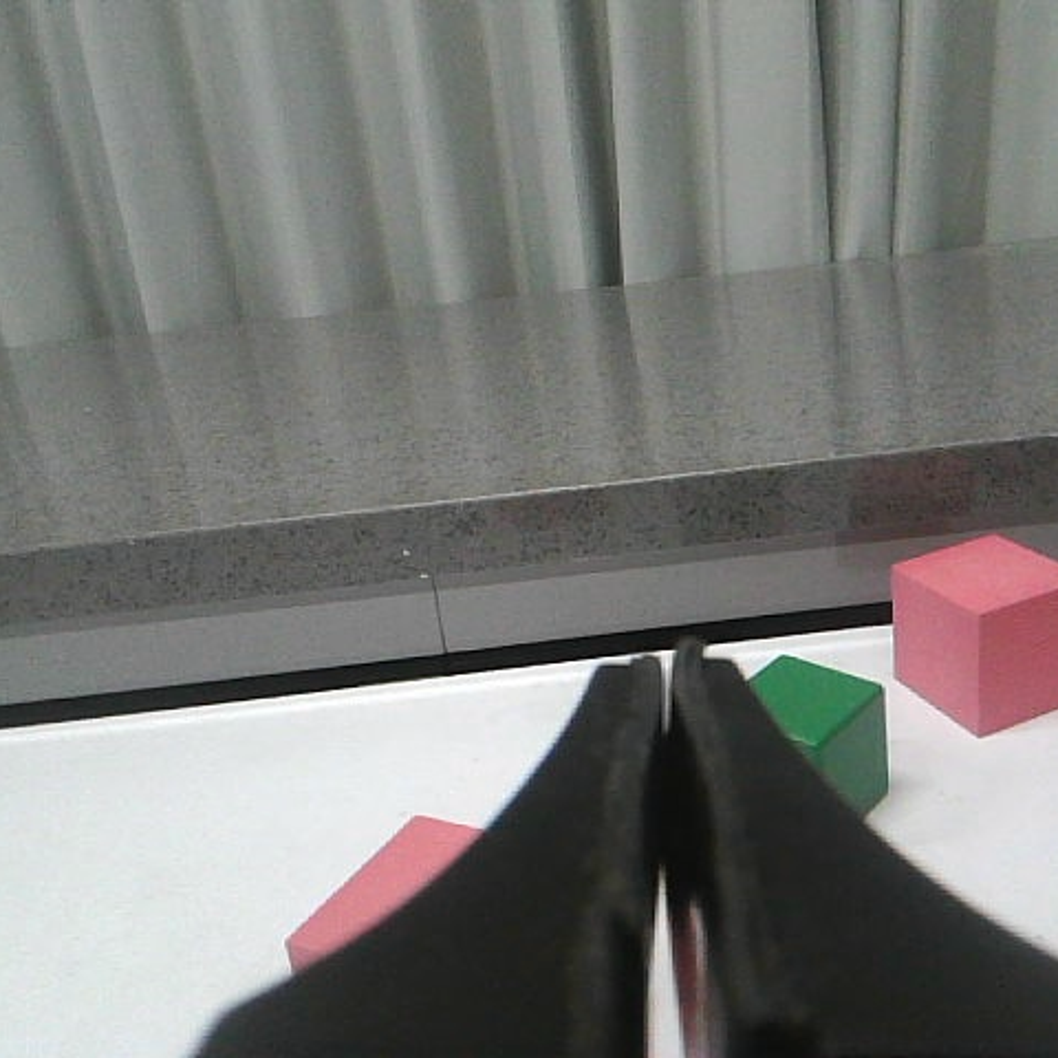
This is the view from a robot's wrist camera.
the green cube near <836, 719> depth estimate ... 40.1 cm
